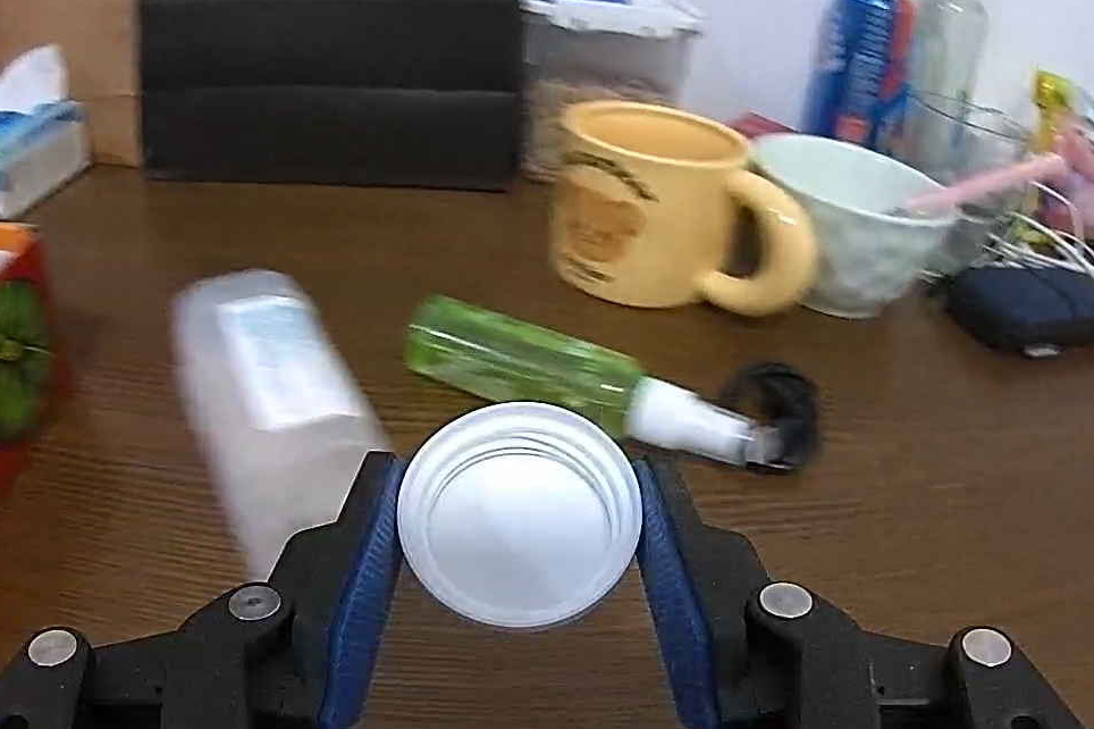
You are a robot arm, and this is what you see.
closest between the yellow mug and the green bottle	green bottle
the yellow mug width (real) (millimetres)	120
